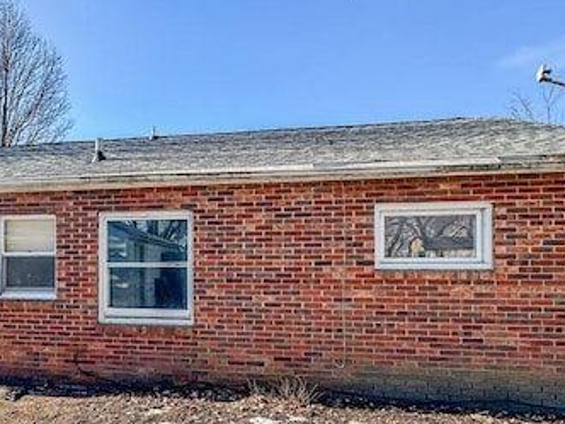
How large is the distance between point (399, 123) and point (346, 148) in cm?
226

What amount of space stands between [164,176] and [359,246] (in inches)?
103

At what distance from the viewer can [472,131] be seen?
8.18 metres

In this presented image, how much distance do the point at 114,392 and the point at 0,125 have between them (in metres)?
16.9

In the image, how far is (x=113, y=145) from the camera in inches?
342

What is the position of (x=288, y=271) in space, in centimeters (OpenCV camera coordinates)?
(2, 78, 621)

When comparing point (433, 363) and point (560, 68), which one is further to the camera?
point (560, 68)

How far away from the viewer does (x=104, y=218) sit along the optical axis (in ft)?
20.7

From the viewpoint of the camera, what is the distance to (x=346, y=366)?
6.04m

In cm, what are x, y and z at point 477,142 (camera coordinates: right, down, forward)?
(246, -87, 726)

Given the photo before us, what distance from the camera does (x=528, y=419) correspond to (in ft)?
18.6

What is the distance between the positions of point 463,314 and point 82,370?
15.9 feet

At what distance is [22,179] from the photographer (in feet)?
20.0

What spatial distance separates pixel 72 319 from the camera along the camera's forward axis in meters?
6.07

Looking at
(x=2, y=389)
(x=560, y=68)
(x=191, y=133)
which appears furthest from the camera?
(x=191, y=133)

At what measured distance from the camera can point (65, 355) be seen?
599cm

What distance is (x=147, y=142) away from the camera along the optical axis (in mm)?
9015

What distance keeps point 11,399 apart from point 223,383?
270 cm

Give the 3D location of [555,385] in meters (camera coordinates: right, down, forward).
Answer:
(2.96, 2.00, 6.02)

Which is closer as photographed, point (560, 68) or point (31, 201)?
point (31, 201)

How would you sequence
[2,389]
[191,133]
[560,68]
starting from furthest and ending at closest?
[191,133] → [560,68] → [2,389]

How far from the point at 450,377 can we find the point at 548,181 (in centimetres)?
250

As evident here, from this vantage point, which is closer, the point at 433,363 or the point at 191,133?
the point at 433,363
